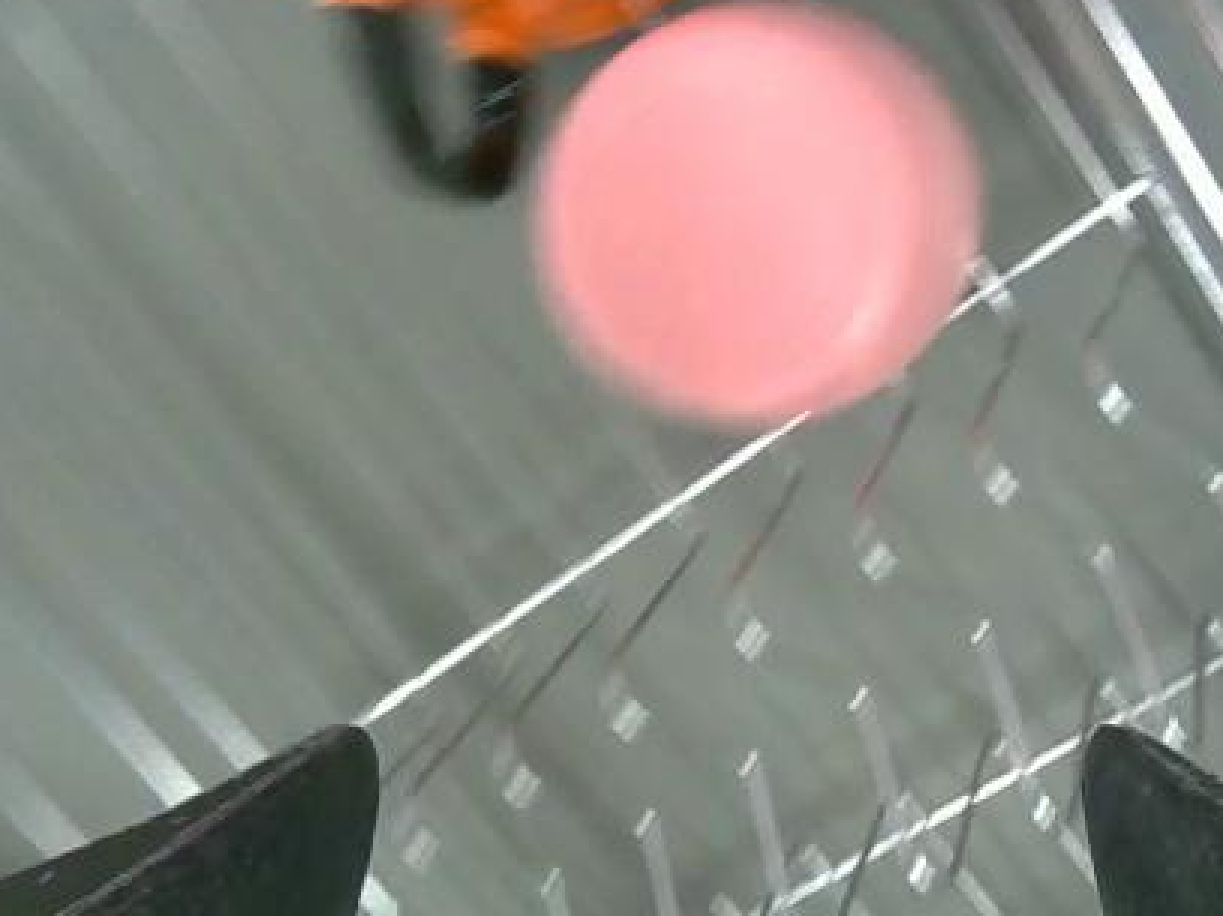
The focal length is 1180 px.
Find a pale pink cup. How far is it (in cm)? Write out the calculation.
Location: (761, 187)
Endpoints: (757, 1), (757, 424)
Span in pixels = 424 - 1 = 423 px
True span ~ 5.7 cm
Distance = focal length * true span / span in pixels = 1180 * 5.7 / 423 = 15.9 cm
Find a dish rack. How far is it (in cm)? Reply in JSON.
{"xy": [752, 761], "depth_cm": 34.2}
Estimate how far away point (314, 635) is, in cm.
34.5
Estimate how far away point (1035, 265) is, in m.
0.287
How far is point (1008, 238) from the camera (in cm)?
28.6
